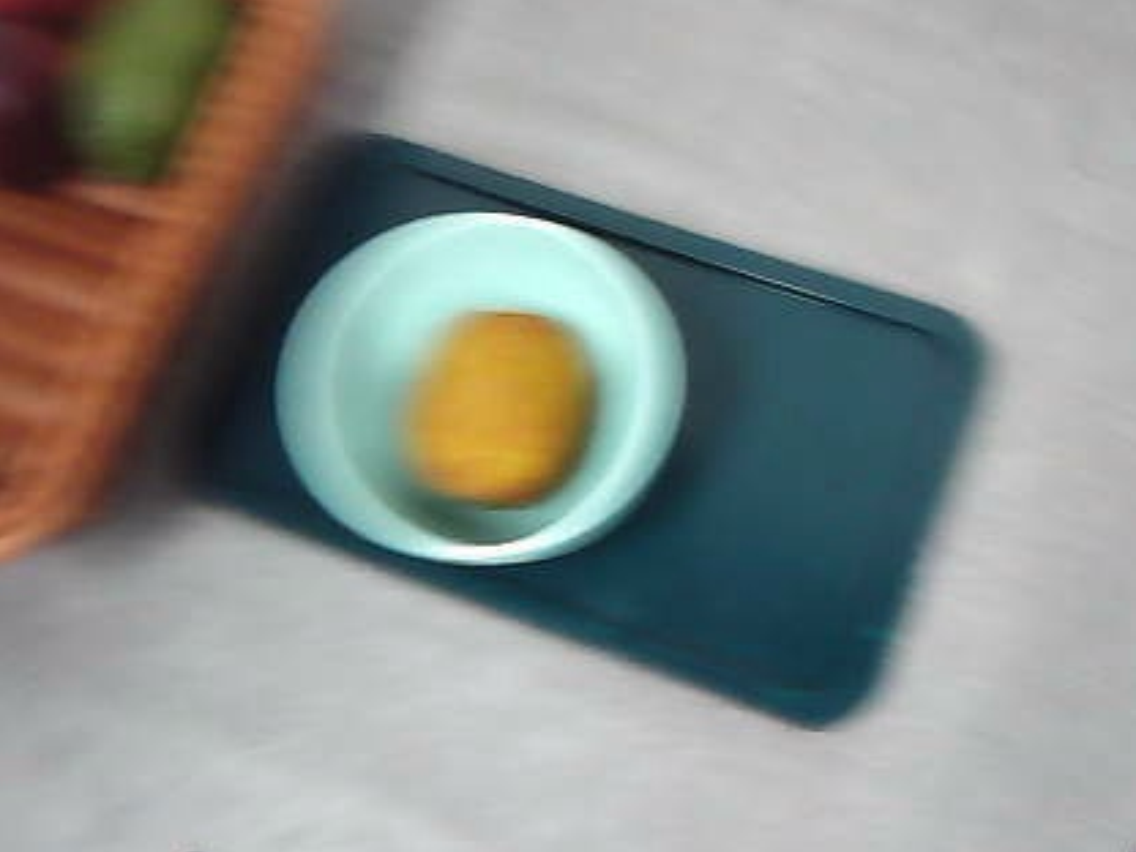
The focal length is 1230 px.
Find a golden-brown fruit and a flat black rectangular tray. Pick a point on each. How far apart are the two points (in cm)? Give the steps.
Golden-brown fruit: at (503, 405), depth: about 39.8 cm
Flat black rectangular tray: at (785, 520), depth: about 43.3 cm
Gap in the image plane: about 10.1 cm
Depth gap = 43.3 - 39.8 = 3.5 cm
Total distance = sqrt(gap in the image plane^2 + depth gap^2) = sqrt(10.1^2 + 3.5^2) = 10.7 cm
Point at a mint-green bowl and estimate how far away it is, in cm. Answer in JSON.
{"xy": [350, 383], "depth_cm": 40.9}
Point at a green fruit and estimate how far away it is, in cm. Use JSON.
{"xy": [146, 66], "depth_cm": 43.1}
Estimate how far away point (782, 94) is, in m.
0.482
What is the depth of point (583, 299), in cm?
41.3
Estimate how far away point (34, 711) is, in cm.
43.5
